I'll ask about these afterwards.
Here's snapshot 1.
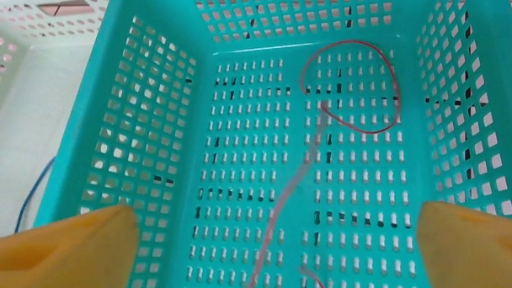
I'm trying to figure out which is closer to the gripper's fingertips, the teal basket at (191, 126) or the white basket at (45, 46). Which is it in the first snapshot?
teal basket
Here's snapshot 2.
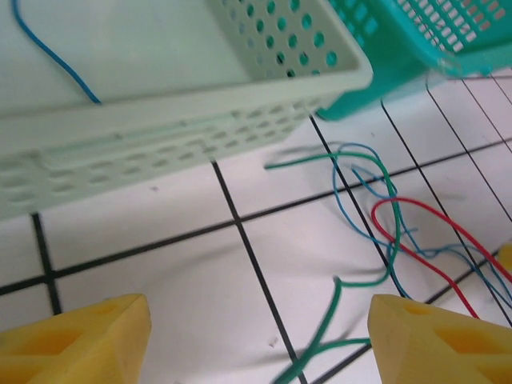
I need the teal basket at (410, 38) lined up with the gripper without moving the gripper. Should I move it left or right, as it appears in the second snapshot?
left
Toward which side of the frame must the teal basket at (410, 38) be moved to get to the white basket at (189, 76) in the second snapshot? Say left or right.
left
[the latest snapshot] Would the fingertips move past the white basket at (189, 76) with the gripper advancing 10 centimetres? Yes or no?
no
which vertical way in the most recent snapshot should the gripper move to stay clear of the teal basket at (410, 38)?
down
